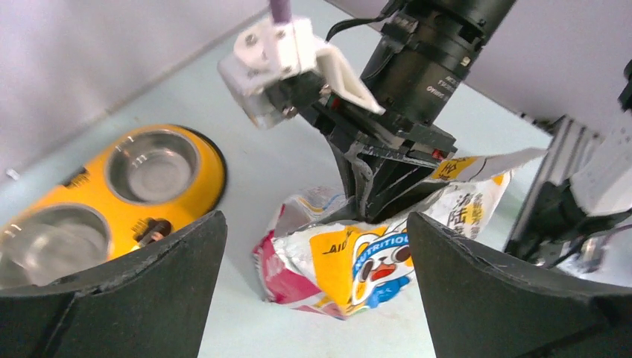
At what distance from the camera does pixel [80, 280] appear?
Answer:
7.3 cm, roughly.
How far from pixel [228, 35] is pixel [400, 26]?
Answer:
My estimate is 65.0 cm.
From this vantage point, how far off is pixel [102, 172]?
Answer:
Roughly 48.2 cm from the viewpoint.
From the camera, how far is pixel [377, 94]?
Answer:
The depth is 19.0 cm.
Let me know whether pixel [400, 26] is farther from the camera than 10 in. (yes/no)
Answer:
No.
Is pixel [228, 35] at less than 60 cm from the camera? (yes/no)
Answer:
No.
